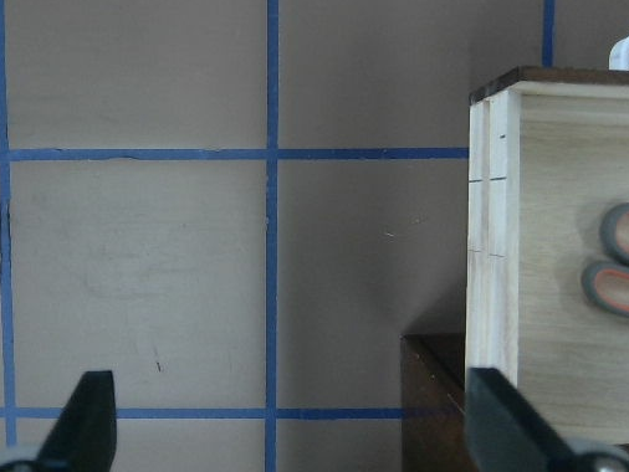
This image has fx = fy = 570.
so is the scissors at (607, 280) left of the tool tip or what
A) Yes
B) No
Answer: B
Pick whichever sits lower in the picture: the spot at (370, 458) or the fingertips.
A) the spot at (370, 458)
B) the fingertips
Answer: A
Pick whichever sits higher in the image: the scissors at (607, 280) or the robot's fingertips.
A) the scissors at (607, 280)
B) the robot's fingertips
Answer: A
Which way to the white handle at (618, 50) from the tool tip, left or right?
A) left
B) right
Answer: B
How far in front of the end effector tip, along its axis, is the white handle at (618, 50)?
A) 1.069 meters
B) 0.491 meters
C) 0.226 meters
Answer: C
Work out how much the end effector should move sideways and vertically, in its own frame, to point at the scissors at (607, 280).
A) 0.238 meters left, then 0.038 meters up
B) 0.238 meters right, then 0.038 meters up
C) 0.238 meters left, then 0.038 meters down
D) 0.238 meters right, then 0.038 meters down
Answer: D
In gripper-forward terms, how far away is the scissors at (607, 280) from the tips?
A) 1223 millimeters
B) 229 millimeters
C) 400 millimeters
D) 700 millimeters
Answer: B
